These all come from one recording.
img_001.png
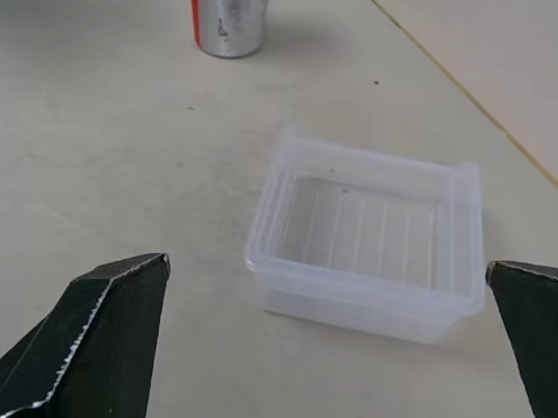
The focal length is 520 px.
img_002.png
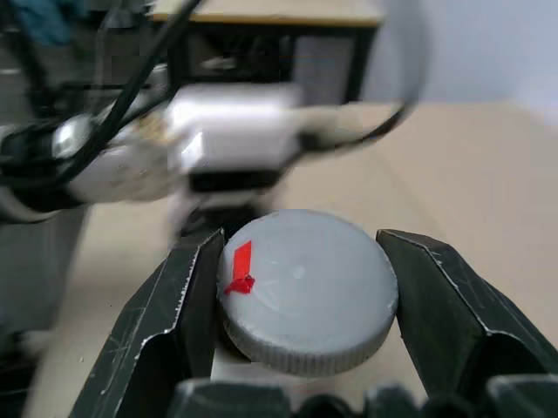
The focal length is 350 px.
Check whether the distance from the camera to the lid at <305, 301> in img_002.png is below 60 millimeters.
No
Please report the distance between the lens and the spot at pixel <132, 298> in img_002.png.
65 millimeters
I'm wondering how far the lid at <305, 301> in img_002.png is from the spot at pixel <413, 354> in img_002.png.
29 millimeters
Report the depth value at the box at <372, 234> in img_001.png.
278 millimeters
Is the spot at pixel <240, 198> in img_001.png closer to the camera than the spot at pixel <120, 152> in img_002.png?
No
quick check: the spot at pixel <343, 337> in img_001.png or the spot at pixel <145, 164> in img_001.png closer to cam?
The spot at pixel <343, 337> in img_001.png
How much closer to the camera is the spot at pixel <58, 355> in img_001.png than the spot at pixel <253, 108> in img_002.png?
62 millimeters
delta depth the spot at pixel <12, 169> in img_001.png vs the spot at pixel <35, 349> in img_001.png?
227 millimeters
